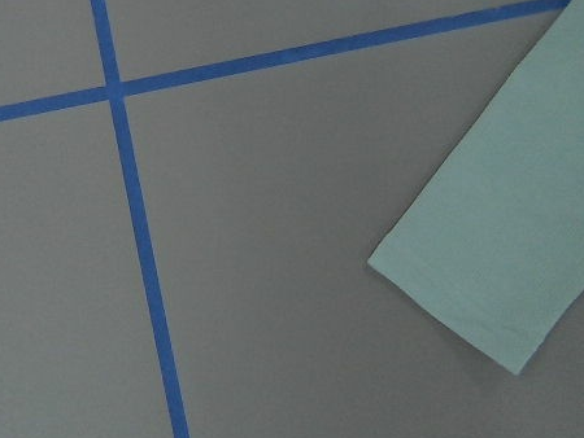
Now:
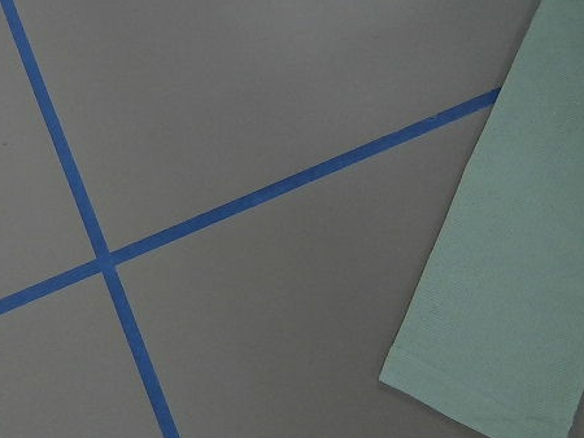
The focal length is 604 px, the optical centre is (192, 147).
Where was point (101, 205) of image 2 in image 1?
[120, 30]
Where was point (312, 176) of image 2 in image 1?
[350, 46]
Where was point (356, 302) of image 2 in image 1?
[363, 183]
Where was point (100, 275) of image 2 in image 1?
[107, 103]
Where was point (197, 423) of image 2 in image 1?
[178, 266]
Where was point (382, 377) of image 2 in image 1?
[371, 261]
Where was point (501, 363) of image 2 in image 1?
[492, 271]
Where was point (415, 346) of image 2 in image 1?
[412, 238]
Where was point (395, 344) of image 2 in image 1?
[392, 231]
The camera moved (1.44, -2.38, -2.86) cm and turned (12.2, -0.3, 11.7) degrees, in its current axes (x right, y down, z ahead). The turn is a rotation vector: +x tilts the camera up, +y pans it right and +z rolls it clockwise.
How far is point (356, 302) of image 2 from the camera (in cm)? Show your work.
In image 1: (363, 183)
Lens distortion: small
With the camera's turn undone = (363, 183) rotated by (-12.2, 0.3, -11.7) degrees = (389, 277)
Shift in x = 389 - 356 = 33 px
Pixels from centre = 389 - 192 = 197 px
Depth = (focal length * move right - pixels from centre * move ahead) / shift = (604 * 1.44 - 197 * (-2.86)) / 33 = (869.76 - (-563.42)) / 33 = 1433.18 / 33 = 43.4 cm
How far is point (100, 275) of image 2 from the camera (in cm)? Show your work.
In image 1: (107, 103)
Lens distortion: small
With the camera's turn undone = (107, 103) rotated by (-12.2, 0.3, -11.7) degrees = (115, 249)
Shift in y = 249 - 275 = -26 px
Pixels from centre = 249 - 147 = 102 px
Depth = (focal length * move down - pixels from centre * move ahead) / shift = (604 * (-2.38) - 102 * (-2.86)) / (-26) = (-1437.52 - (-291.72)) / (-26) = -1145.8 / (-26) = 44.1 cm
